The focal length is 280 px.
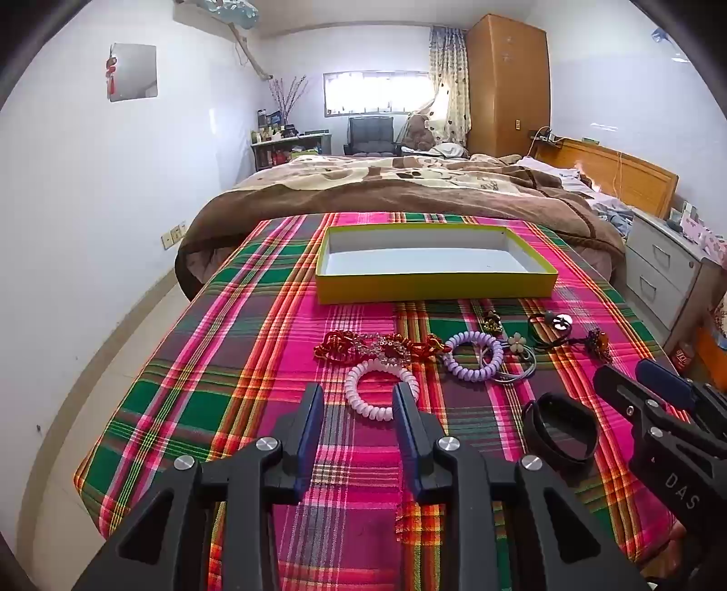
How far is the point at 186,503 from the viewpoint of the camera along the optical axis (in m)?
0.05

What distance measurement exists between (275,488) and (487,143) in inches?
106.68

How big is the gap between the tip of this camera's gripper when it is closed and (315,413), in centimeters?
3.9

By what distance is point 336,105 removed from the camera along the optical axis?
7.772 feet

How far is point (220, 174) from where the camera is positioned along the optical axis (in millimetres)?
1818

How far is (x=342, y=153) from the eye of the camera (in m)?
2.56

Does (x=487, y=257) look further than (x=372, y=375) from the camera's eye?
Yes

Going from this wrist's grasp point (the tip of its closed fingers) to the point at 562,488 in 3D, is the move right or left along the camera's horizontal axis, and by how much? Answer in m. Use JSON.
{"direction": "right", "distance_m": 0.054}

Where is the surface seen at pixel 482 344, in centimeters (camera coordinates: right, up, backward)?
(10.7, -2.3, -22.7)

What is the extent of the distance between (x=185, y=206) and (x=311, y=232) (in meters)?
1.58

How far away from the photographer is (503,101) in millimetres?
1543

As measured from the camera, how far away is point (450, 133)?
236.7 centimetres

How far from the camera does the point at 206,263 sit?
2.980 ft

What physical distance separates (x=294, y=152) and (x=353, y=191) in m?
2.03

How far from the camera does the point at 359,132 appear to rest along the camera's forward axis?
2411 millimetres

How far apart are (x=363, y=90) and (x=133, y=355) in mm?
3121

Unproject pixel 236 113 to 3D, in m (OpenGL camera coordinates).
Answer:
(-1.123, 1.845, -1.836)

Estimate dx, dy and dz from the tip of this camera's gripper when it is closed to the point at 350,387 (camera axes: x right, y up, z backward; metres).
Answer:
(-0.007, -0.014, -0.064)

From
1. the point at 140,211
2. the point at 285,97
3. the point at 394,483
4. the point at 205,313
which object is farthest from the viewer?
the point at 285,97

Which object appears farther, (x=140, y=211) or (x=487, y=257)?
(x=140, y=211)

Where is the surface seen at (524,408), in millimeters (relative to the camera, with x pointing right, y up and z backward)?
(122, -67, -175)

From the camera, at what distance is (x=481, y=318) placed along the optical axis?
0.26m

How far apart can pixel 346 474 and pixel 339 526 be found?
0.03m

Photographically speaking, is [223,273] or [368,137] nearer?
[223,273]

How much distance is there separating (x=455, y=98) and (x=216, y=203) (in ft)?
8.85

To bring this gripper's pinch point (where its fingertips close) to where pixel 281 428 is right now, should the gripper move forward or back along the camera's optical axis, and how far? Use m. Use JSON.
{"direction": "back", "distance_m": 0.046}

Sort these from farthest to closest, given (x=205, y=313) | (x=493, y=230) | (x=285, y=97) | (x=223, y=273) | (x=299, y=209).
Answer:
(x=285, y=97) → (x=299, y=209) → (x=493, y=230) → (x=223, y=273) → (x=205, y=313)
